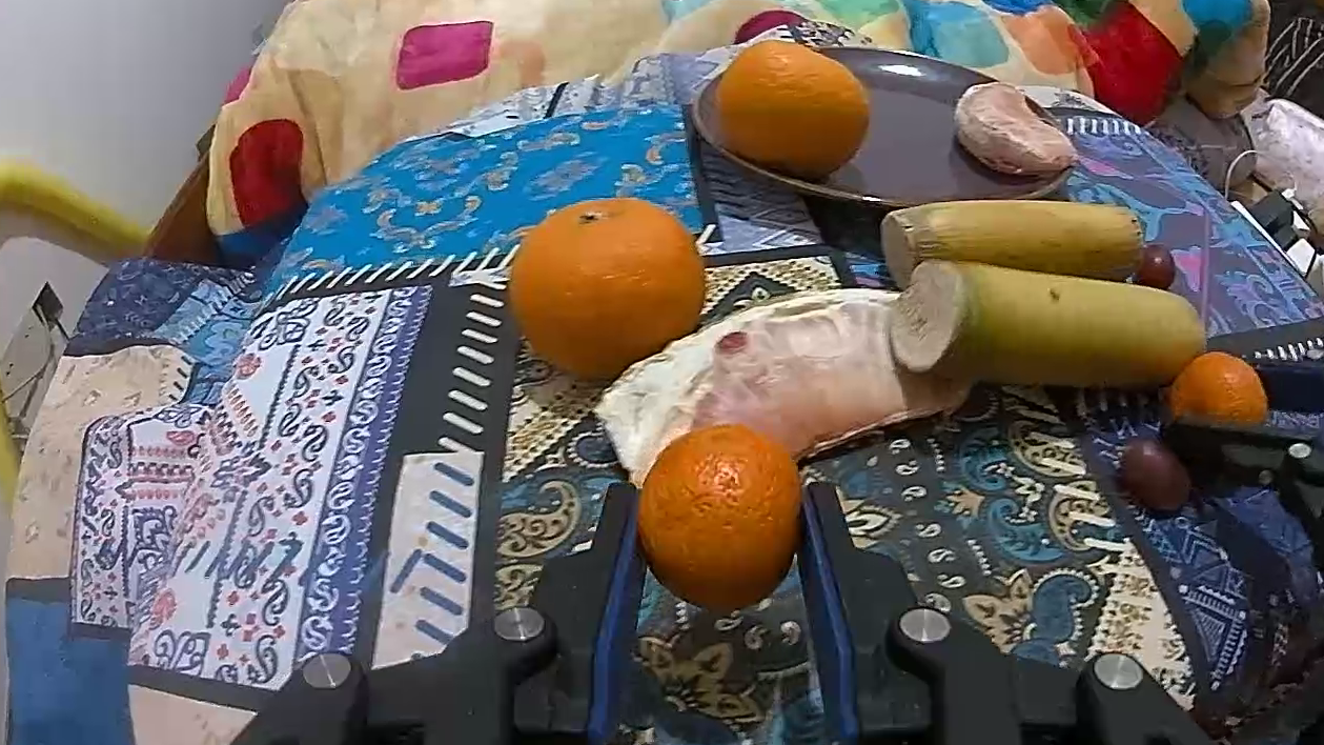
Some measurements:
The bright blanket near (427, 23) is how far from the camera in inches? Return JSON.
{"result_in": 20.5}
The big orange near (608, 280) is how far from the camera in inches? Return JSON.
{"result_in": 7.2}
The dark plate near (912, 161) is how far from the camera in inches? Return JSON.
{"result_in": 11.8}
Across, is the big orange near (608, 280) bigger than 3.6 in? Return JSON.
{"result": false}
